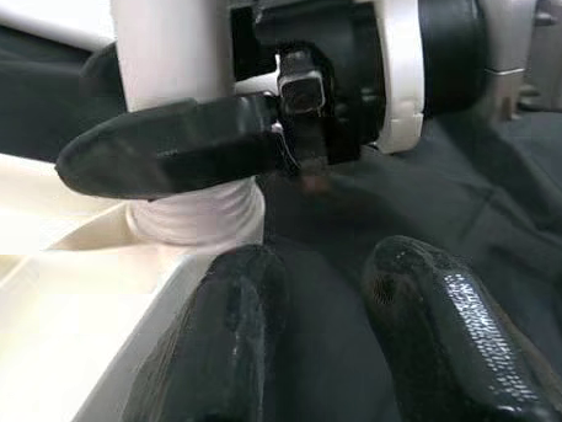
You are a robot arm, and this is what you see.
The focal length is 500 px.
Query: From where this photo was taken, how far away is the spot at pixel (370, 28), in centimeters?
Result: 14.4 cm, roughly.
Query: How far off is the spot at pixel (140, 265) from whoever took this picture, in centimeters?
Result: The camera is 17.2 cm from the spot at pixel (140, 265).
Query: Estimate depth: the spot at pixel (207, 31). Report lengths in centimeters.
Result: Estimated at 14.5 cm.
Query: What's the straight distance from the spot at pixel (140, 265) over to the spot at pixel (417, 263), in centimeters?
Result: Best guess: 11.7 cm.
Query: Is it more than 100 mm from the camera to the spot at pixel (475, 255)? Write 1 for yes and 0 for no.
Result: 1
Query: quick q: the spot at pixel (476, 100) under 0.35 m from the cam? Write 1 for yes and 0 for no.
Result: 1
